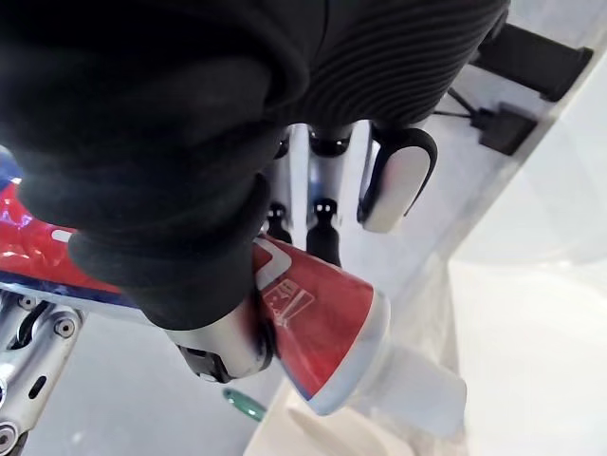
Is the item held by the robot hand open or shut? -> Shut, with its cap on
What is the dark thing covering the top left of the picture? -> It is part of the robot's black hand.
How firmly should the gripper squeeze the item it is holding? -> Gently, so nothing squirts out
Give the depth of the white cap @ x=417, y=389 relative to the camera. Give it in cm. -> 7.7 centimetres.
